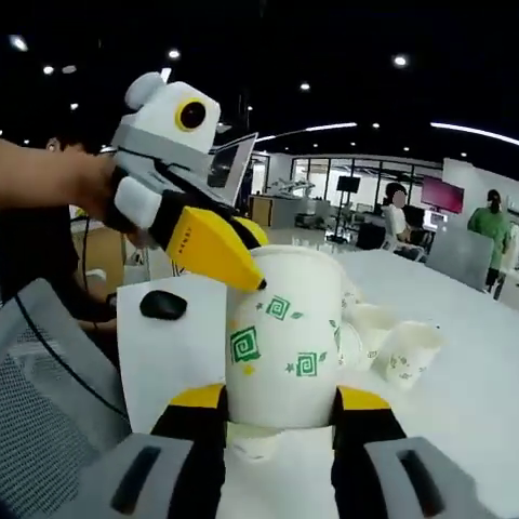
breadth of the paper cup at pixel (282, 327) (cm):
5.2
